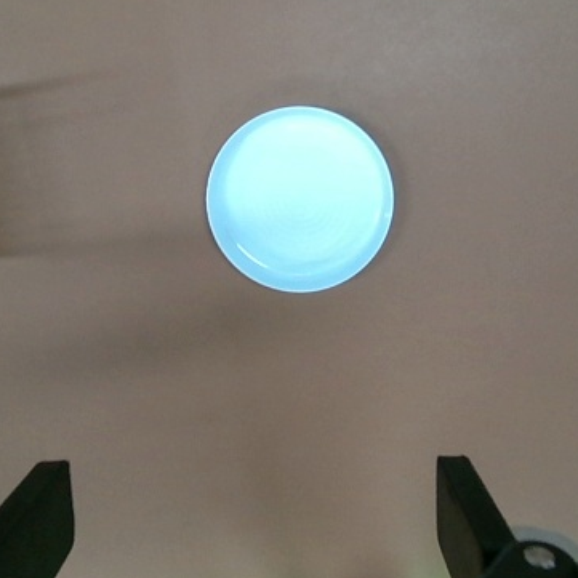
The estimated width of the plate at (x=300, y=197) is 0.187 m.
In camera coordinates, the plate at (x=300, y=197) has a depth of 0.624 m.
